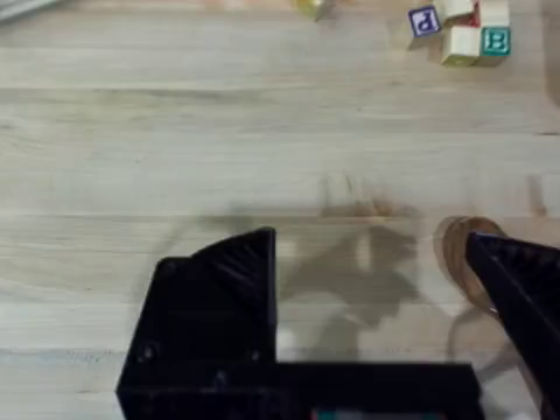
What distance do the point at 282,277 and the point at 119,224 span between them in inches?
7.19

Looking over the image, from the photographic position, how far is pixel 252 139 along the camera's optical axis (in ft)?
1.539

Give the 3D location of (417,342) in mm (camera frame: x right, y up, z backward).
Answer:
(144, -139, -446)

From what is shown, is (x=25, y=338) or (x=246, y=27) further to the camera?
(x=246, y=27)

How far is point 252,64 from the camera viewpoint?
1.579 ft

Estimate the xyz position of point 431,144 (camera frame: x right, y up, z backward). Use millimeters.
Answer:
(168, 73, -475)

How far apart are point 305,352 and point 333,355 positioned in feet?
0.096

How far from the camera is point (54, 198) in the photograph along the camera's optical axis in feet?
1.486

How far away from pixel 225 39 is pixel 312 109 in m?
0.127

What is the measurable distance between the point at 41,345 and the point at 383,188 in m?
0.394

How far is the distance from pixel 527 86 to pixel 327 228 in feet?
0.931

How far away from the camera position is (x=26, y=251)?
0.444 m

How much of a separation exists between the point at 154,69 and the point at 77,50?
89 millimetres

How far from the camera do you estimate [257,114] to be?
1.552 ft

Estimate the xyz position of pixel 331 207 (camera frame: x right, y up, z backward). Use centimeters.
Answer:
(5.6, 0.3, -46.2)

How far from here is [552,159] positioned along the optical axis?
478mm

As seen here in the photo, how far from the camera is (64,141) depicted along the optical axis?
462mm

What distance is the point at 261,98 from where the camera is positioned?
1.562 ft

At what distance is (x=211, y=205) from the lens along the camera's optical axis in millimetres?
457
